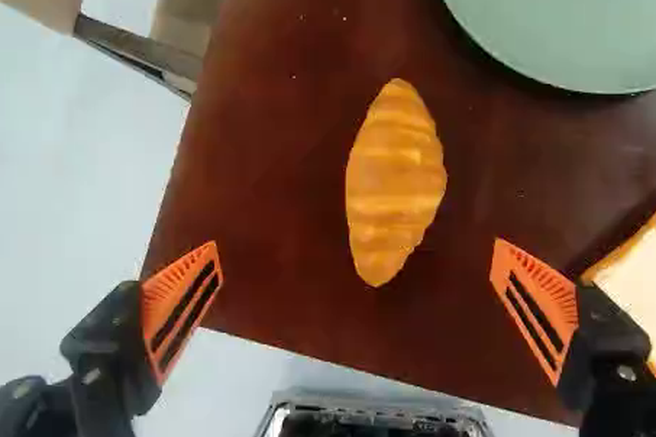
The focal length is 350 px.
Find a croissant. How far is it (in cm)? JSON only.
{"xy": [394, 172], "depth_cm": 21.2}
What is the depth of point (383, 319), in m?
0.246
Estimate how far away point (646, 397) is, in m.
0.100
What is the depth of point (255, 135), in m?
0.263
